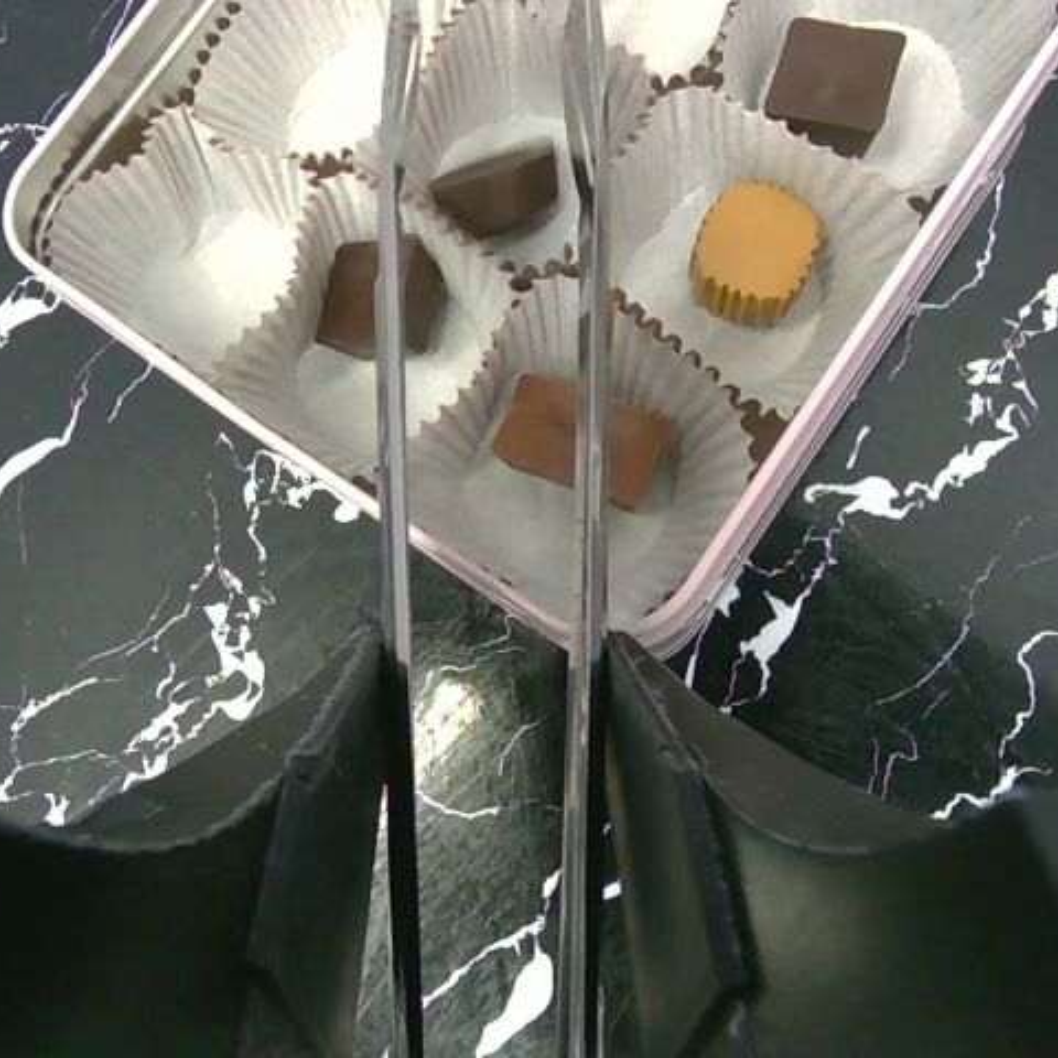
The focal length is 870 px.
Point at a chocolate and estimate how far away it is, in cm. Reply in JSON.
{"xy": [834, 78], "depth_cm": 19.7}
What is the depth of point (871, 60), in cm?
19.6
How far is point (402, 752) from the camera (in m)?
0.131
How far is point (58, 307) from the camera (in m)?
0.257
